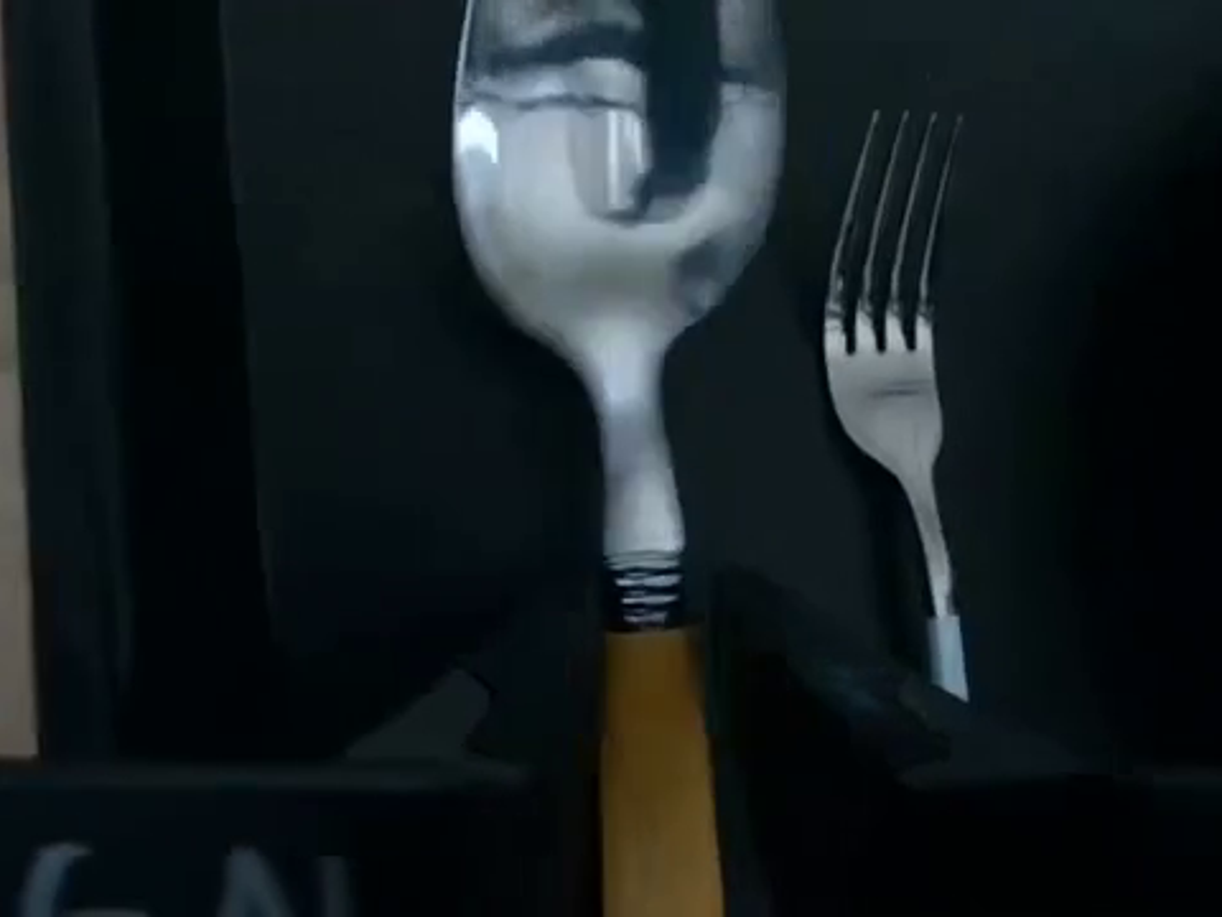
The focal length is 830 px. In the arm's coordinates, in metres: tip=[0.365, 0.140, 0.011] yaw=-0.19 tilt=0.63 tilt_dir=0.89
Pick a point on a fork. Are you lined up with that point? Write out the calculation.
Fork: pixel (879, 332)
Where the gripper would land if lowered straight down: (664, 609)
Offset right in the picture ≈ 0.049 m
Offset up in the picture ≈ 0.048 m
Picture right, in the arm's axes = (cos(yaw), sin(yaw)) = (cos(-0.19), sin(-0.19)) = (0.982, -0.189)
Picture up, in the arm's axes = (-sin(yaw), cos(yaw)) = (0.189, 0.982)
Move = offset right × picture right + offset up × picture up = 0.049 × (0.982, -0.189) + 0.048 × (0.189, 0.982) = (0.057, 0.038) m
Goal = tip + move = (0.365, 0.140) + (0.057, 0.038) = (0.422, 0.178) m
Distance to move = √(0.057² + 0.038²) = 0.069 m
Lined up (within 0.02 m)? 0.069 ≥ 0.02, so no
